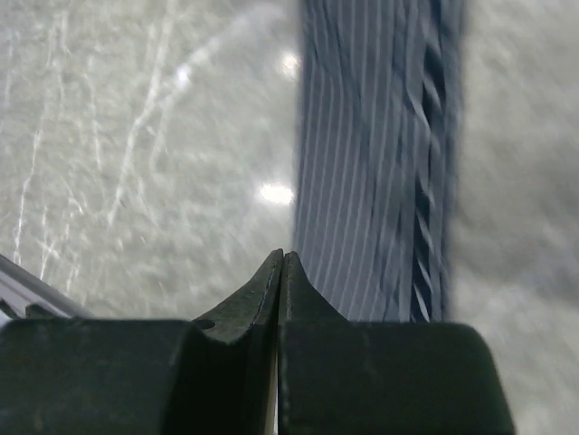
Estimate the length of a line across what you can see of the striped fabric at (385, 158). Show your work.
Actual size ≈ 8.9 cm
Edge pixels: (300, 156), (451, 161)
Size in the image = √((451 − 300)² + (161 − 156)²) = 151 px
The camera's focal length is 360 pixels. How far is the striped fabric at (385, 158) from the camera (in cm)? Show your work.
Depth = focal length × actual size ÷ size in the image = 360 × 8.9 ÷ 151 = 21.2 cm
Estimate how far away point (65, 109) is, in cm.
33.9
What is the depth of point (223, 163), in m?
0.260
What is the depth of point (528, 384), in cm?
19.0
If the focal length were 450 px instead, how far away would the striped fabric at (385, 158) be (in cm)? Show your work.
Depth = focal length × actual size ÷ size in the image = 450 × 8.9 ÷ 151 = 26.5 cm
